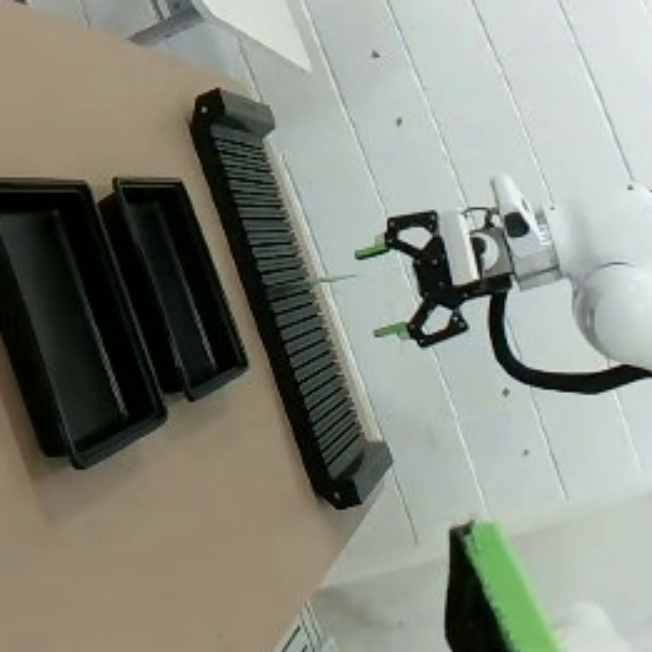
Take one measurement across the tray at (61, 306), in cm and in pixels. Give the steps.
Physical size ≈ 19.0 cm
Edge pixels: (17, 180), (112, 453)
Apparent size = √((112 − 17)² + (453 − 180)²) = 289 px
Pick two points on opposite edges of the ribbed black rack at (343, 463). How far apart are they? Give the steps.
Physical size ≈ 47.7 cm
Edge pixels: (219, 91), (361, 499)
Apparent size = √((361 − 219)² + (499 − 91)²) = 432 px
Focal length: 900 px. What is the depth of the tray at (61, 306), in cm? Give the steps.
Depth = focal length × physical size ÷ apparent size = 900 × 19.0 ÷ 289 = 59.2 cm
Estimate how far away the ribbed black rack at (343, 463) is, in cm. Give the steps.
Depth = focal length × physical size ÷ apparent size = 900 × 47.7 ÷ 432 = 99.4 cm
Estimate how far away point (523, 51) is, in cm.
201.4
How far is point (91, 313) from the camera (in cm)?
66.0
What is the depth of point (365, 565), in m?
2.210
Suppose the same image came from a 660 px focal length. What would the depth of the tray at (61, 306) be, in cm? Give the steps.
Depth = focal length × physical size ÷ apparent size = 660 × 19.0 ÷ 289 = 43.4 cm
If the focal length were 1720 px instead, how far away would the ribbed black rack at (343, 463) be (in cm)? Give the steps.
Depth = focal length × physical size ÷ apparent size = 1720 × 47.7 ÷ 432 = 189.9 cm
